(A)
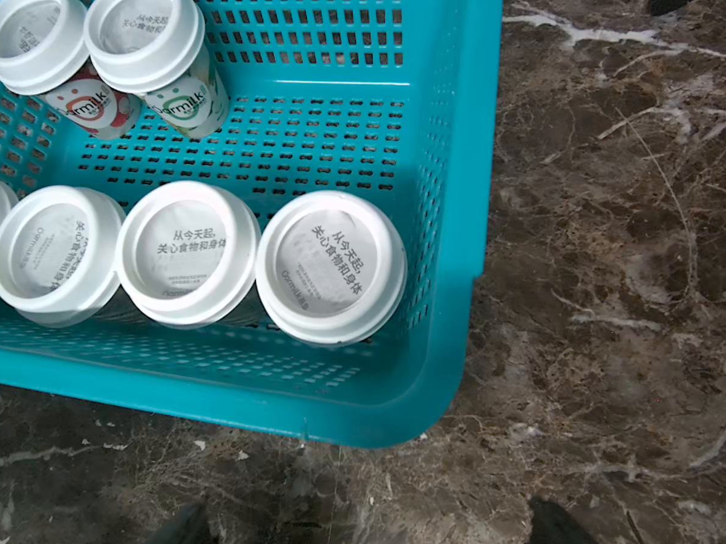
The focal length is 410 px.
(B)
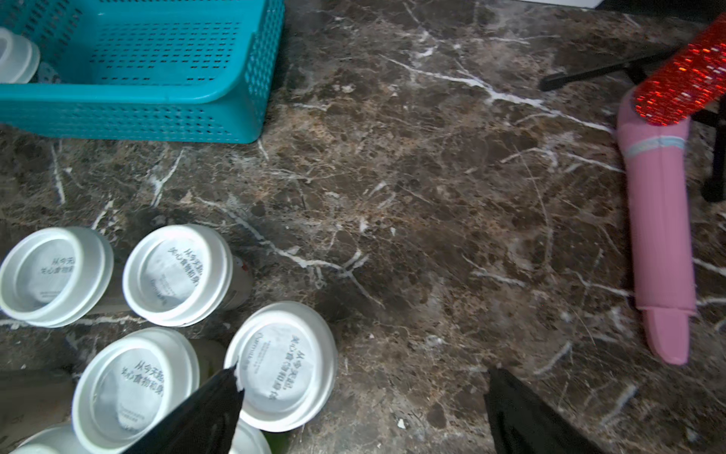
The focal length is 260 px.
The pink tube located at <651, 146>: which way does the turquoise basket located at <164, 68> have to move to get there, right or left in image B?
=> right
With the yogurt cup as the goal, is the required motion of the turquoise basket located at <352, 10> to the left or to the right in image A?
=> left
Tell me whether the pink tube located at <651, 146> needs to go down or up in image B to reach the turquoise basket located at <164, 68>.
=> up
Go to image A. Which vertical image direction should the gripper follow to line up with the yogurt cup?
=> up
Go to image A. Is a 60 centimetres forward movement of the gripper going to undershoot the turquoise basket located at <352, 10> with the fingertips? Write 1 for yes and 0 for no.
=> 0
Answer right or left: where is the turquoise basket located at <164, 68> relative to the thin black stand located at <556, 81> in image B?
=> left
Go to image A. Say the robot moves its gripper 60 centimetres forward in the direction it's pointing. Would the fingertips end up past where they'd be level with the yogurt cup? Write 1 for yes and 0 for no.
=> 1
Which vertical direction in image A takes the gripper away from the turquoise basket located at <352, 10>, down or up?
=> down
